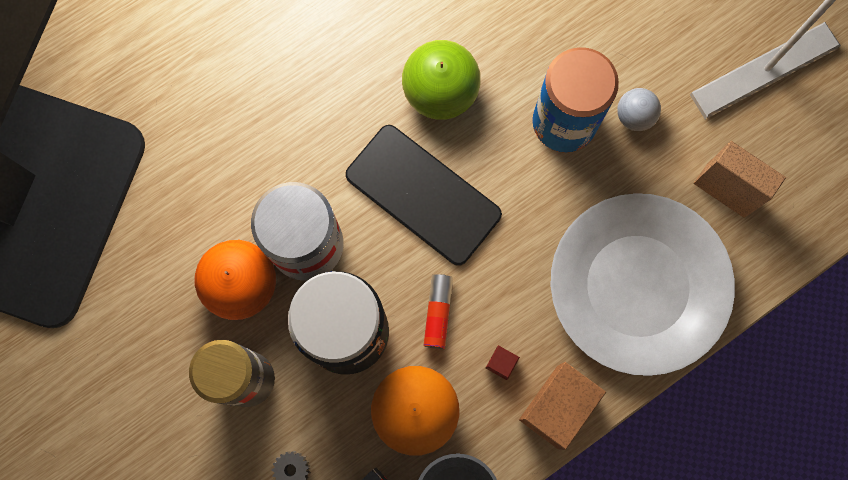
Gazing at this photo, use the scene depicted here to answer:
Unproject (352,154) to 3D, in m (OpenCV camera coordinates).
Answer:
(-0.072, -0.087, 0.998)

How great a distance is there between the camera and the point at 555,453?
0.940 metres

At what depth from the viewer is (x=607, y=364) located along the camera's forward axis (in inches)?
36.70

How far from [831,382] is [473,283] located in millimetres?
976

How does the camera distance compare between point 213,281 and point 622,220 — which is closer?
point 213,281

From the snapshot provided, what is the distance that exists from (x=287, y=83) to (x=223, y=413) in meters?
0.339

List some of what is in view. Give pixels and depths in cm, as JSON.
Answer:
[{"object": "box", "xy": [739, 180], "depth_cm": 91.2}]

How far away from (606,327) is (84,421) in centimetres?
51.2

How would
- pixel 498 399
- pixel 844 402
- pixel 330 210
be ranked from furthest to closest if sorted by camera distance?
pixel 844 402, pixel 498 399, pixel 330 210

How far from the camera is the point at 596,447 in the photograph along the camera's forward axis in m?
1.657

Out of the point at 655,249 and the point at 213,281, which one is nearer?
the point at 213,281

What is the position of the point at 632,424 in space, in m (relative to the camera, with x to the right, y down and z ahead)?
(0.353, 0.312, 1.664)

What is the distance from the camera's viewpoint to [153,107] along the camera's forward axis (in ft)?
3.308

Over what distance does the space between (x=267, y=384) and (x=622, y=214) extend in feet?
1.247

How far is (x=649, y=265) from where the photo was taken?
97.0 centimetres

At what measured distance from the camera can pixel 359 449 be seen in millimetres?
941

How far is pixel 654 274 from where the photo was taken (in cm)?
96.8

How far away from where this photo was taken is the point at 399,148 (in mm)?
990
